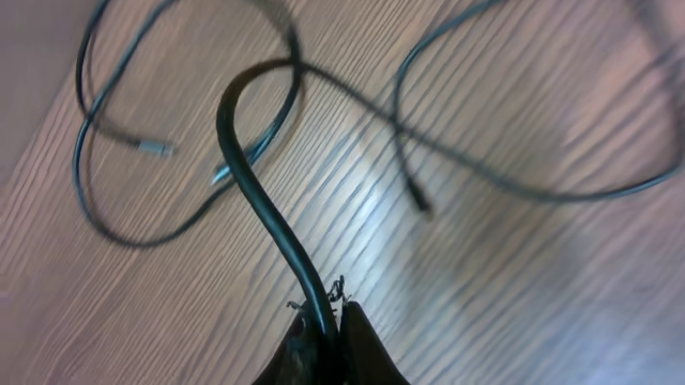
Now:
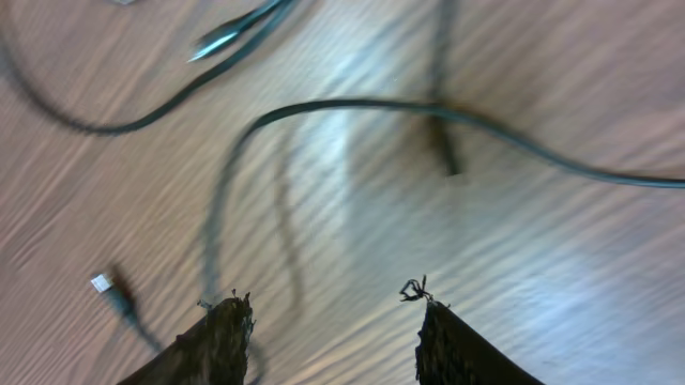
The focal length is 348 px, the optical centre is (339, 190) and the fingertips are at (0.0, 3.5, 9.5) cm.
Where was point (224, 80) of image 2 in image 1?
[231, 193]
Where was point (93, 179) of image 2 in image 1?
[136, 284]
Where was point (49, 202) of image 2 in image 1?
[101, 311]
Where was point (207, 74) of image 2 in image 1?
[220, 191]
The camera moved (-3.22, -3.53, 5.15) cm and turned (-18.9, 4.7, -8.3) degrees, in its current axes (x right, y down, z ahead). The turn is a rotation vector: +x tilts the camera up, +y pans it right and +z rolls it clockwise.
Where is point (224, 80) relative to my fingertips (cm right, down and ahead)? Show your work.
Same point in image 1: (231, 193)
Lens distortion: small
With the camera's turn undone = (231, 193) rotated by (18.9, -4.7, 8.3) degrees = (200, 53)
Disparity in y = 53 - 80 = -27 px
Pixels from centre = 53 - 190 = -137 px
Depth = (focal length × move down - pixels from centre × move ahead) / disparity = (348 × (-3.53) - (-137) × 5.15) / (-27) = (-1228.44 - (-705.55)) / (-27) = -522.89 / (-27) = 19.4 cm
Right of the camera = (x - centre x) × depth / focal length = (224 - 339) × 19.4 / 348 = -6.4 cm
Down from the camera = (y - centre y) × depth / focal length = (80 - 190) × 19.4 / 348 = -6.1 cm
Offset = (right, down, depth) - fingertips = (-6.4, -6.1, 19.4) - (0.0, 3.5, 9.5) = (-6.4, -9.6, 9.9) cm
Would the fingertips close on that exact spot? no
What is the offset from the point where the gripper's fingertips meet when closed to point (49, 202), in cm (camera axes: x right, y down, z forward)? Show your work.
Same point in image 1: (101, 311)
Lens distortion: small
With the camera's turn undone = (101, 311) rotated by (18.9, -4.7, 8.3) degrees = (61, 158)
Disparity in y = 158 - 202 = -44 px
Pixels from centre = 158 - 190 = -32 px
Depth = (focal length × move down - pixels from centre × move ahead) / disparity = (348 × (-3.53) - (-32) × 5.15) / (-44) = (-1228.44 - (-164.8)) / (-44) = -1063.64 / (-44) = 24.2 cm
Right of the camera ≈ -20.4 cm
Down from the camera ≈ 0.8 cm
Offset = (right, down, depth) - fingertips = (-20.4, 0.8, 24.2) - (0.0, 3.5, 9.5) = (-20.4, -2.7, 14.7) cm
Would the fingertips close on that exact spot? no
